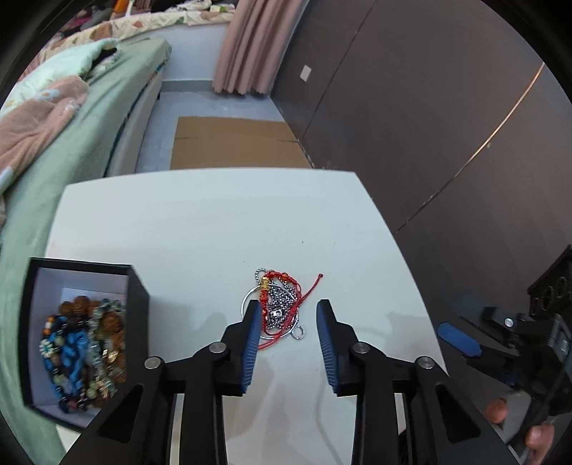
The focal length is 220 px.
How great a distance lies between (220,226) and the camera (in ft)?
0.722

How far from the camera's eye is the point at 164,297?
0.165m

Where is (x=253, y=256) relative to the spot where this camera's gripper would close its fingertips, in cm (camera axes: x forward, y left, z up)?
(8.5, 3.4, 2.7)

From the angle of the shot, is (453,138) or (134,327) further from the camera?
(453,138)

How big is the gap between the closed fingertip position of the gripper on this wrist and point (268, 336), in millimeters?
67

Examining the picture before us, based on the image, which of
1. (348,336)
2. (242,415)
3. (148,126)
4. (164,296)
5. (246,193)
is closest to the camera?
(348,336)

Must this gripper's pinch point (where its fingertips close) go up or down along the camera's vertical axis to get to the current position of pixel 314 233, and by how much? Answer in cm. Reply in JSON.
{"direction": "up", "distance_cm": 5.3}

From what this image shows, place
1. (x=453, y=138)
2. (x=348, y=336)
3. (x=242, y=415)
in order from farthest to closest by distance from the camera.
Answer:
(x=453, y=138)
(x=242, y=415)
(x=348, y=336)

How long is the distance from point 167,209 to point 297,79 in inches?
51.83

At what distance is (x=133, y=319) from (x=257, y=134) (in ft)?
3.928

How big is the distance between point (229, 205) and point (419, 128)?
0.639 m

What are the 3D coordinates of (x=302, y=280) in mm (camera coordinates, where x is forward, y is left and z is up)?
(219, -14, -32)

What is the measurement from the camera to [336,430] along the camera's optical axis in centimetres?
14.6

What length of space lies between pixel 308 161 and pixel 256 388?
3.660 ft

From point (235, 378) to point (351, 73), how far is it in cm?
106.1

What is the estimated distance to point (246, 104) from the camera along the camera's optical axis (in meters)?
1.266

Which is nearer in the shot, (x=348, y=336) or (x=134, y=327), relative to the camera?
(x=348, y=336)

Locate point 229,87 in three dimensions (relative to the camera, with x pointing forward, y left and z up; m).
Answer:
(1.163, 0.400, 1.100)

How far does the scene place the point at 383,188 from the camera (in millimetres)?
700

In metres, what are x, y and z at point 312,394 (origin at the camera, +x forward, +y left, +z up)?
(0.162, -0.022, -0.128)

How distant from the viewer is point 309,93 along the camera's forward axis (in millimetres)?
990

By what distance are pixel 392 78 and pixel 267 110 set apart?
97.6 cm

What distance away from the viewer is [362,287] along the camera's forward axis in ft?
0.779

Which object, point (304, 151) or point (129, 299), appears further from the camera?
point (304, 151)

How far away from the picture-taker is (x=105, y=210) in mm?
178

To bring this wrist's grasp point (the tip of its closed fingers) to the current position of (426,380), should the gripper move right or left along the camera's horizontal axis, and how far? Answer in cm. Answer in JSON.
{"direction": "right", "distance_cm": 4.7}

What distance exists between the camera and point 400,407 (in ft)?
0.577
